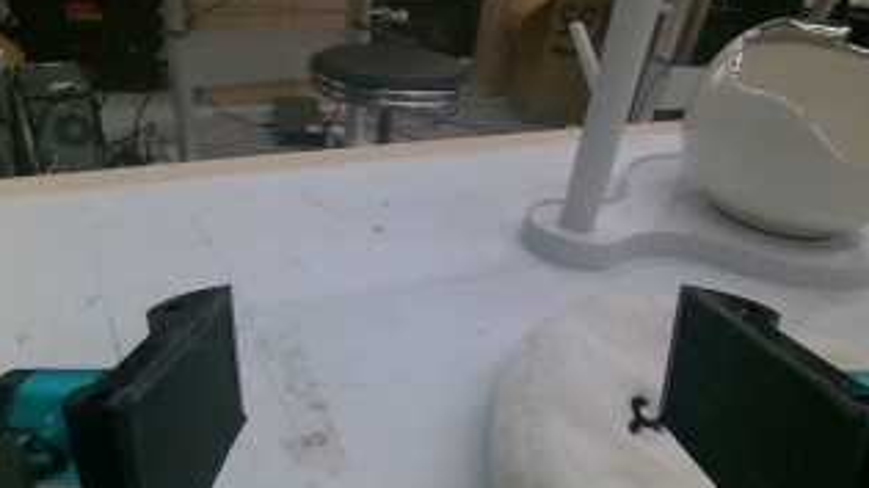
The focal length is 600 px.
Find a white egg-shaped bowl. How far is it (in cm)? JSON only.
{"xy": [820, 136], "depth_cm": 29.6}
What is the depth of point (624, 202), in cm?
37.1
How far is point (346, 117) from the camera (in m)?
2.085
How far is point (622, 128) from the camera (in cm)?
30.5
